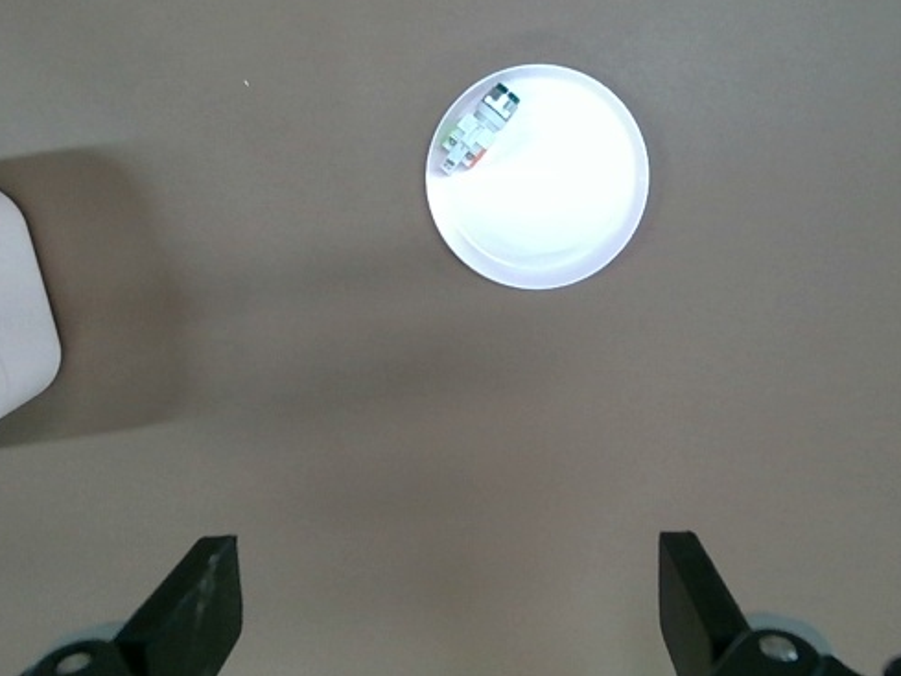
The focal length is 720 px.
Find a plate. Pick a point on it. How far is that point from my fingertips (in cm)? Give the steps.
Where the fingertips would meet: pixel (449, 548), depth ≈ 16.4 cm
Plate: pixel (542, 212), depth ≈ 60.6 cm
Forward = object depth − fingertip depth = 60.6 − 16.4 = 44.2 cm
Right of the fingertips ≈ 5.0 cm
Down from the fingertips ≈ -12.4 cm
Distance = √(forward² + right² + down²) = √(44.2² + 5.0² + (-12.4)²) = 46.2 cm
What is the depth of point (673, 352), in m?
0.628
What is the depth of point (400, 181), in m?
0.610
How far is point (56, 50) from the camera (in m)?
0.599
